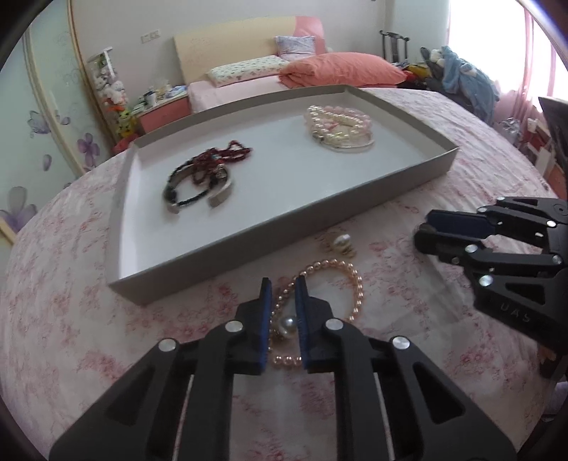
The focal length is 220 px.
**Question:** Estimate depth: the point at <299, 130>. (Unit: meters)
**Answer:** Maybe 0.238 m.

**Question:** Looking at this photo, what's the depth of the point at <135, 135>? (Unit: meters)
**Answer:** The point at <135, 135> sits about 1.436 m away.

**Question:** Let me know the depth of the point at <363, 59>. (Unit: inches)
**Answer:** 37.4 in, roughly.

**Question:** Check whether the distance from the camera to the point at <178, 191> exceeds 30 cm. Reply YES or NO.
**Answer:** NO.

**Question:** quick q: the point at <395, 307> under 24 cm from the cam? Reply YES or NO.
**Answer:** YES.

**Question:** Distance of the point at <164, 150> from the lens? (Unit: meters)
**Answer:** Its depth is about 0.231 m.

